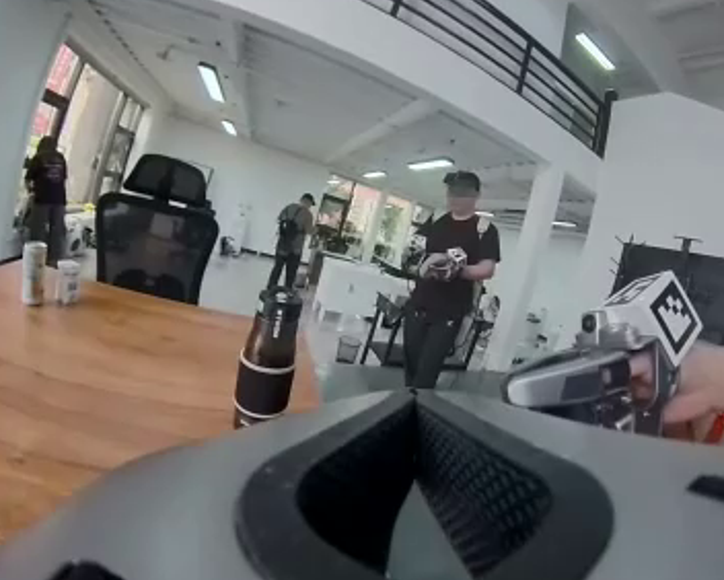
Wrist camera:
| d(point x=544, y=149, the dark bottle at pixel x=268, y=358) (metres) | 3.31 |
